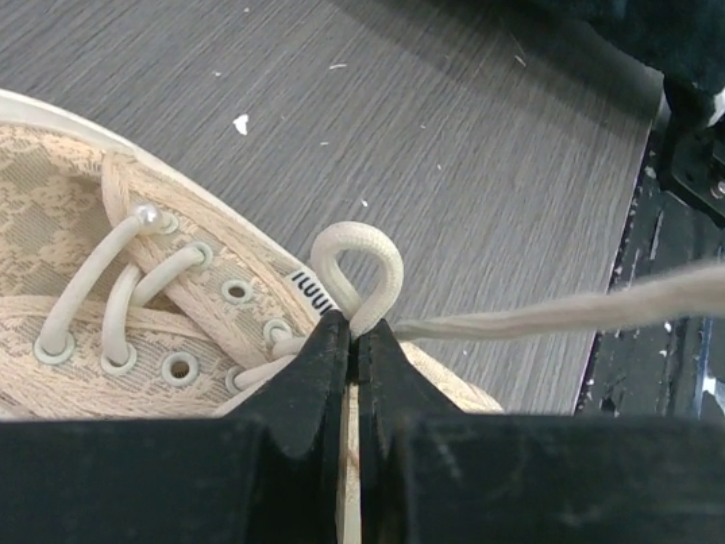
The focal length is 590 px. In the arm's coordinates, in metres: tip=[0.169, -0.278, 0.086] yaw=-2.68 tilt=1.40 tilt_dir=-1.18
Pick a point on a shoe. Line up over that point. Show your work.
Shoe: at (30, 281)
Spot straight below the gripper: (281, 399)
Gap right in the picture ~ -0.082 m
Gap up in the picture ~ 0.015 m
Picture right, in the arm's axes = (cos(yaw), sin(yaw)) = (cos(-2.68), sin(-2.68)) = (-0.895, -0.445)
Picture up, in the arm's axes = (-sin(yaw), cos(yaw)) = (0.445, -0.895)
Move = gap right * picture right + gap up * picture up = -0.082 * (-0.895, -0.445) + 0.015 * (0.445, -0.895) = (0.080, 0.023) m
Target = tip + move = (0.169, -0.278) + (0.080, 0.023) = (0.249, -0.255) m
Length of the move = sqrt(0.080**2 + 0.023**2) = 0.083 m
Lined up already (within 0.02 m)? 0.083 >= 0.02, so no
